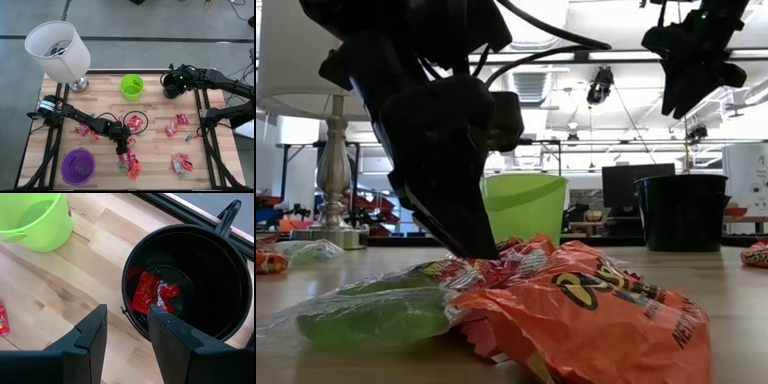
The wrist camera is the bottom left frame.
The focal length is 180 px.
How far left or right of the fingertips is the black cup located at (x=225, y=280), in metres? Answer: 0.136 m to the right.
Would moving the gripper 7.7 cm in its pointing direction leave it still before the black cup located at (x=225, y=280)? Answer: Yes.
